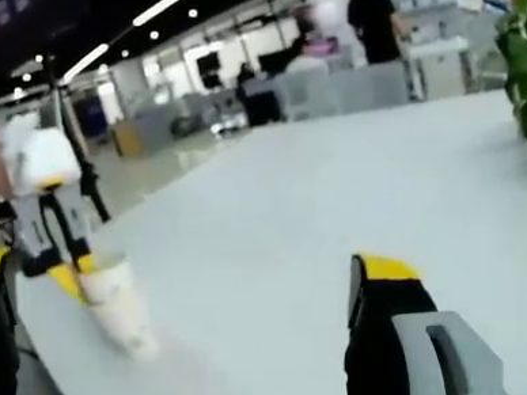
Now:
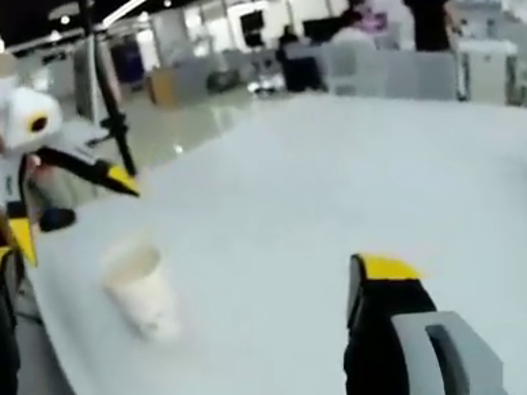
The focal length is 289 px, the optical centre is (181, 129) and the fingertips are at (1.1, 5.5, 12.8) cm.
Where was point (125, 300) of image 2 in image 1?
[106, 318]
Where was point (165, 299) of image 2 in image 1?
[143, 315]
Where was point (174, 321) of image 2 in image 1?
[156, 339]
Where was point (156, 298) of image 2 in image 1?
[134, 314]
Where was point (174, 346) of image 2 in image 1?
[159, 363]
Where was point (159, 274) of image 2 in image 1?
[136, 292]
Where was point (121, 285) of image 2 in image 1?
[101, 305]
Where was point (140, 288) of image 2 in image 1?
[118, 305]
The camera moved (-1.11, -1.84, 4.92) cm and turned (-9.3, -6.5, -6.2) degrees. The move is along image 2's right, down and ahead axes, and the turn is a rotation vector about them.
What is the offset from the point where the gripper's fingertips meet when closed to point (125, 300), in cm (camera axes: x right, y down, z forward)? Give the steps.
Match in image 1: (106, 318)
Lens distortion: too large to triangulate
Depth: about 24.8 cm
Right of the camera: about -5.5 cm
Down from the camera: about 17.1 cm
Offset = (right, down, depth) - fingertips = (-5.5, 17.1, 24.8) - (1.1, 5.5, 12.8) = (-6.6, 11.6, 12.0) cm
Would closing now pinch that exact spot? no
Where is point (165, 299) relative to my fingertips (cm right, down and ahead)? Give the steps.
Match in image 1: (143, 315)
Lens distortion: too large to triangulate
Depth: about 26.1 cm
Right of the camera: about -1.7 cm
Down from the camera: about 17.5 cm
Offset = (right, down, depth) - fingertips = (-1.7, 17.5, 26.1) - (1.1, 5.5, 12.8) = (-2.8, 12.0, 13.3) cm
Would closing now pinch that exact spot? no
